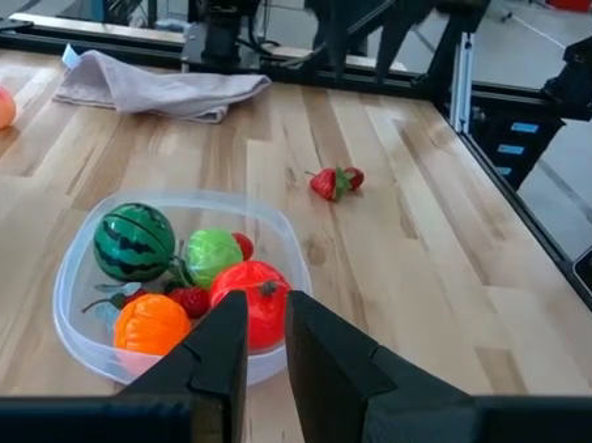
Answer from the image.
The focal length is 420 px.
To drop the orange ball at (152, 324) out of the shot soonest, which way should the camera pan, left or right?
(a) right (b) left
a
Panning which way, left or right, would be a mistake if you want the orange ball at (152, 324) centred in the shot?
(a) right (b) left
a
